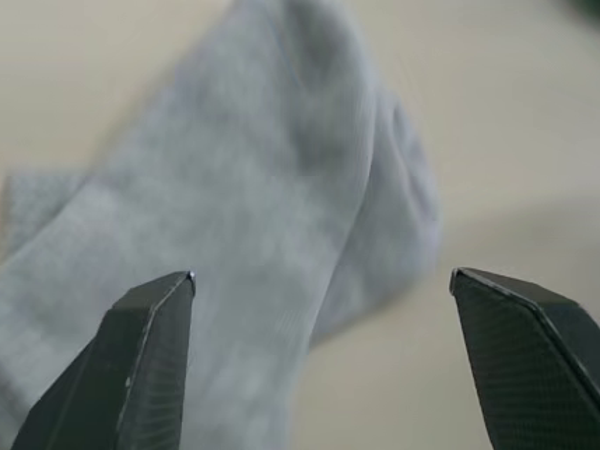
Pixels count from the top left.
From where this photo was taken, how far away is point column 182, row 330?
(a) 8 inches
(b) 4 inches
(c) 16 inches
=> (b) 4 inches
the depth at point column 350, row 266?
(a) 3 inches
(b) 7 inches
=> (b) 7 inches
Out of point column 340, row 71 and point column 520, row 368, which is closer in?
(a) point column 520, row 368
(b) point column 340, row 71
=> (a) point column 520, row 368
